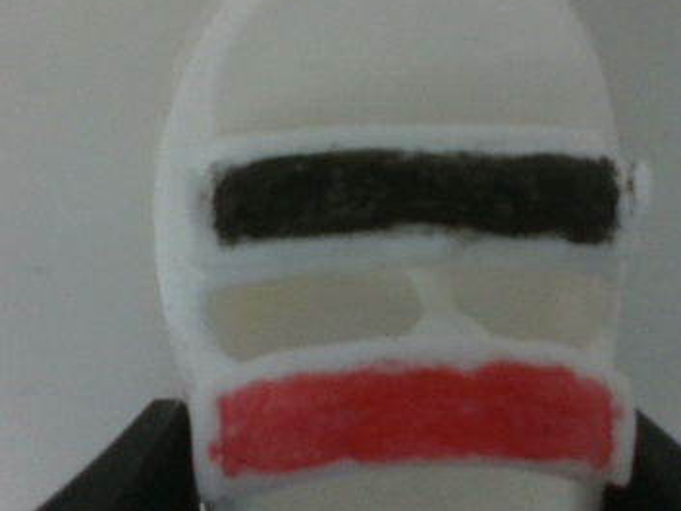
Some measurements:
Operator: What depth does the camera see the shoe at (402,303) at? Answer in a sentence.
Robot: Looking through the camera, the shoe at (402,303) is about 9.0 cm away.
Operator: What's the as-the-crow-flies distance from the shoe at (402,303) to point (656,498)? Answer in a sentence.
Robot: A straight line from the shoe at (402,303) to point (656,498) would be 3.4 cm long.
Operator: If I'm looking through this camera, how far away is point (656,498)? Answer in a sentence.
Robot: From where the picture was taken, point (656,498) is about 9.4 cm away.
Operator: nearer the camera? point (606,103) or point (442,118)
Answer in a sentence.
Robot: Measured from the camera, the closer of point (606,103) and point (442,118) is point (442,118).
Operator: So is point (452,78) further from the camera than 20 cm, would you say? Reply YES or NO.
Robot: NO
Operator: I want to know how far point (215,295) is from the camera. Answer in a sentence.
Robot: Seen from the camera, point (215,295) lies at a depth of 9.0 cm.
Operator: what depth is point (610,95) at
Answer in a sentence.
Robot: The picture puts point (610,95) at a depth of 12.4 cm.
Operator: From where this photo was taken, how far away is point (58,213)? Answer in a sentence.
Robot: Point (58,213) appears at a camera distance of 12.2 cm.
